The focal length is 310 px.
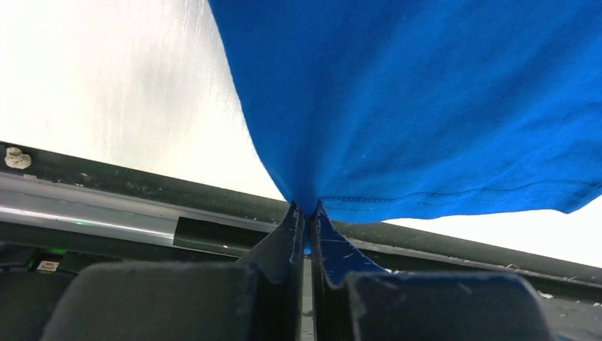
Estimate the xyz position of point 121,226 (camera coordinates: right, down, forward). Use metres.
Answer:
(-0.092, 0.028, 0.151)

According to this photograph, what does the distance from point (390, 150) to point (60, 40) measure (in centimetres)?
12.0

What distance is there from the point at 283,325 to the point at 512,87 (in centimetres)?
11.6

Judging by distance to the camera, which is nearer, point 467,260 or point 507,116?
point 507,116

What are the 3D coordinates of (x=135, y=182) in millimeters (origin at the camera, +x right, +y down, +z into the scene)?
(-85, 6, 152)

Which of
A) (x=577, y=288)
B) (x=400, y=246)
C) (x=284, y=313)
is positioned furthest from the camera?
(x=577, y=288)

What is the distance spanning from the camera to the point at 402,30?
0.095 meters

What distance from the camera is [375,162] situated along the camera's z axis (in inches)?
5.17

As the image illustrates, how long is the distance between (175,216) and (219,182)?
0.047 metres

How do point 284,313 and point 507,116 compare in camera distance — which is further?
point 507,116

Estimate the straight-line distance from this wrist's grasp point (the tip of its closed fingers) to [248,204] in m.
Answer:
0.036

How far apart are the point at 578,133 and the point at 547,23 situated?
0.058 meters

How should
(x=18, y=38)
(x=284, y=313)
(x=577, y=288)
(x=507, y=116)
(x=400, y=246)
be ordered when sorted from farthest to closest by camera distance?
1. (x=577, y=288)
2. (x=400, y=246)
3. (x=507, y=116)
4. (x=18, y=38)
5. (x=284, y=313)

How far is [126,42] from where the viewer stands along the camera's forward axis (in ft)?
0.308

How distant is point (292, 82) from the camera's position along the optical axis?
10.6 cm

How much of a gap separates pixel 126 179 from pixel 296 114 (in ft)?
0.318

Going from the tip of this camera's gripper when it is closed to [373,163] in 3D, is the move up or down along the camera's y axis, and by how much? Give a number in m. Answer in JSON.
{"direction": "up", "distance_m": 0.022}

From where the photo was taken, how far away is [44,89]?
0.102 meters

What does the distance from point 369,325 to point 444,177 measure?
0.125 meters

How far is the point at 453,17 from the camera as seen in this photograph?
0.096 metres

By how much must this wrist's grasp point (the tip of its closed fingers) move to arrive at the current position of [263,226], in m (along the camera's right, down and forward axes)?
(-0.025, 0.013, 0.031)

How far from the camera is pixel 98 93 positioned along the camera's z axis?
10.4cm

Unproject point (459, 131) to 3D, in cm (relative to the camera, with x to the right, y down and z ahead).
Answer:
(6.2, -1.6, 12.4)

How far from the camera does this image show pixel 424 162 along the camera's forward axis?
0.431 ft

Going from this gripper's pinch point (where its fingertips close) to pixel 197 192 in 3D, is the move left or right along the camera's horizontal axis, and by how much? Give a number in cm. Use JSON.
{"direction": "left", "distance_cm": 5.6}

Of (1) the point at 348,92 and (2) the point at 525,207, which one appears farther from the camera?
(2) the point at 525,207

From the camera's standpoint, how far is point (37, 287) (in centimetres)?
13.4
